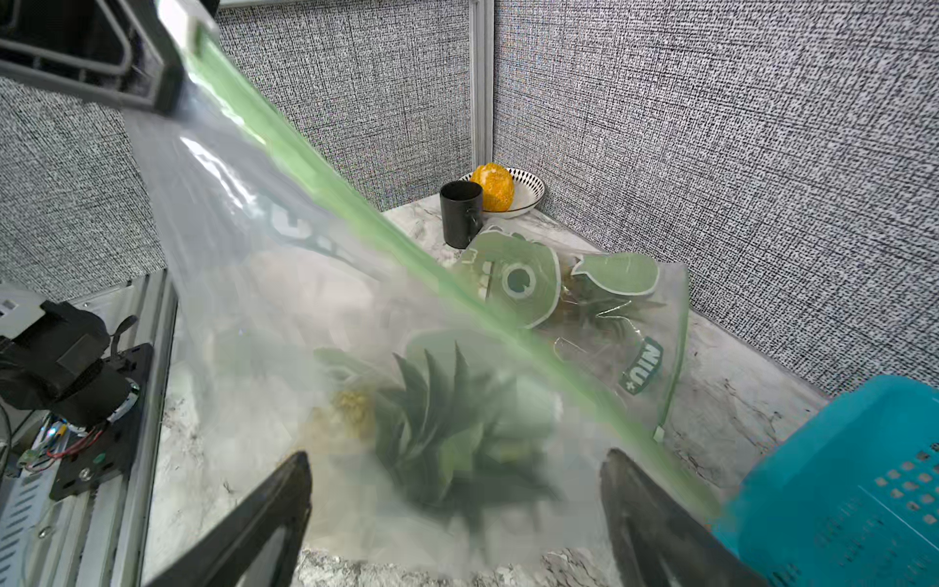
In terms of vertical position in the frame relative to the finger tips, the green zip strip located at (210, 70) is further up.
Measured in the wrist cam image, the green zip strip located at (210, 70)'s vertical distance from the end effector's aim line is 3.8 in up.
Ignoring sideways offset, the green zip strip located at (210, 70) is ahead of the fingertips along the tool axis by 1.7 in.
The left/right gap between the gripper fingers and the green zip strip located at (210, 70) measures 2.8 in left.
